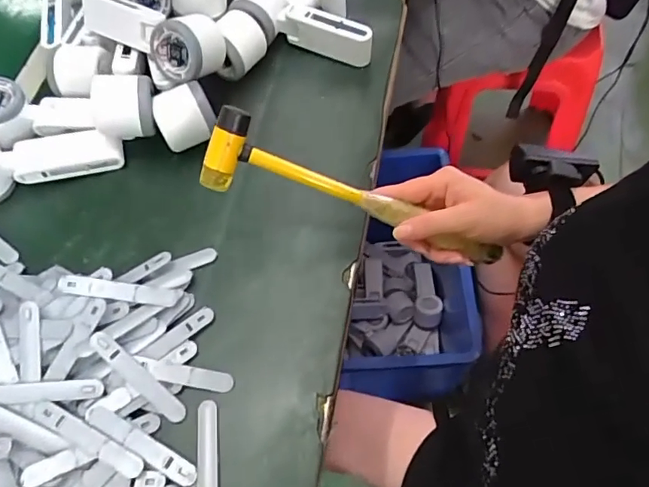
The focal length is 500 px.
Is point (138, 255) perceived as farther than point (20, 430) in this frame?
Yes

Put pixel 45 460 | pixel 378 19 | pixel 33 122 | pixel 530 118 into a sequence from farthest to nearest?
pixel 530 118 → pixel 378 19 → pixel 33 122 → pixel 45 460

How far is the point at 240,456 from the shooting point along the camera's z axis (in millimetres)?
373

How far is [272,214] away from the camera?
0.483 meters

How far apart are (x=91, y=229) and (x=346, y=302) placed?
0.858ft

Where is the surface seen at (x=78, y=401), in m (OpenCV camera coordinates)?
(-0.191, 0.123, 0.389)

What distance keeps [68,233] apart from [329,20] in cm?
34.9

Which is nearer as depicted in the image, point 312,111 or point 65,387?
point 65,387

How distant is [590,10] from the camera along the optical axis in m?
0.822

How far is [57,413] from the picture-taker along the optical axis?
380 millimetres

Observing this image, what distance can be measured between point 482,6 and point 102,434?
32.34 inches

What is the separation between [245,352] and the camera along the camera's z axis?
422mm

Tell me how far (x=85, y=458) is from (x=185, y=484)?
76mm

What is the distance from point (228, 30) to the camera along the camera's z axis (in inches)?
20.78

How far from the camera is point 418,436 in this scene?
24.11 inches

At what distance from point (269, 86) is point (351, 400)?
0.404m

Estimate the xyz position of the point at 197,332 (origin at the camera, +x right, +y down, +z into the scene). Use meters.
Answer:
(-0.107, 0.075, 0.423)

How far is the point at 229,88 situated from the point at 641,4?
0.783m

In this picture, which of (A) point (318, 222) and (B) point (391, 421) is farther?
(B) point (391, 421)

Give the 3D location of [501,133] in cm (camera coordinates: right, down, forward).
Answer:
(49.4, -30.7, 139.0)

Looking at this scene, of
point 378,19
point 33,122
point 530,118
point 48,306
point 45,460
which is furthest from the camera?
point 530,118

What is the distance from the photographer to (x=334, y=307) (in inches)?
17.29

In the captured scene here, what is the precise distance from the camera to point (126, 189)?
0.510 metres
